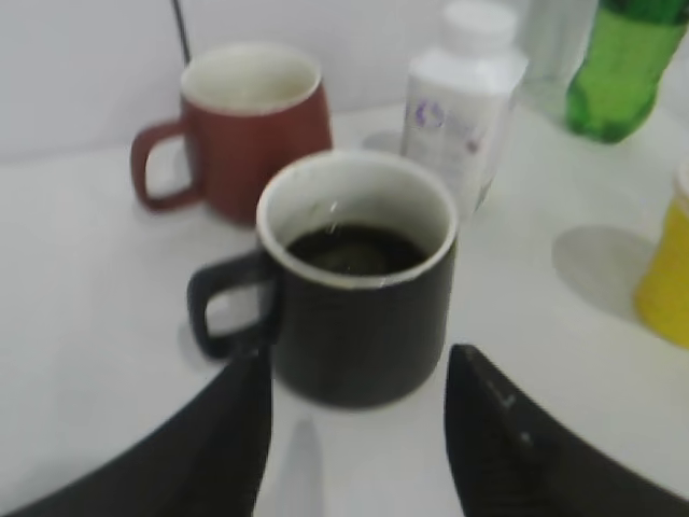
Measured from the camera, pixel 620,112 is 38 cm away.
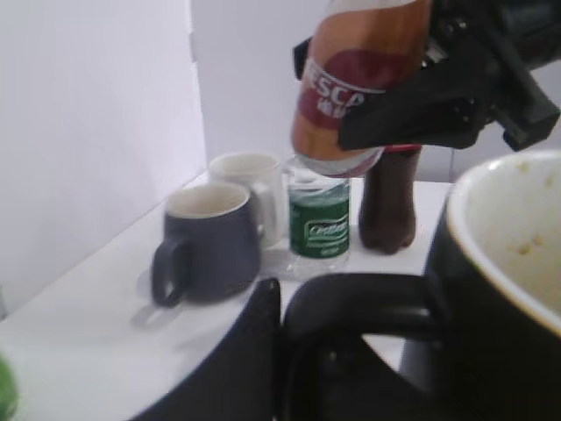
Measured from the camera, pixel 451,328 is 8 cm away.
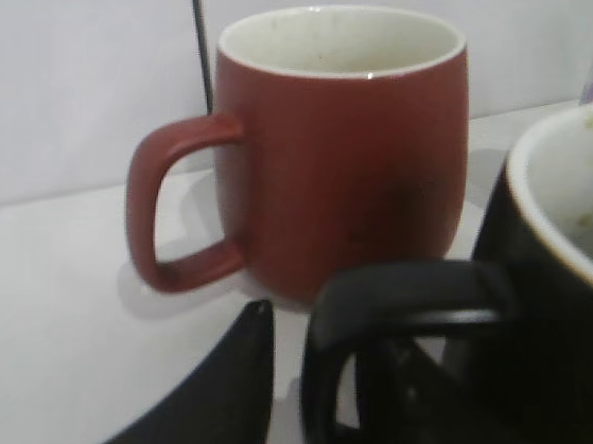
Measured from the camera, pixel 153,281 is 16 cm away.
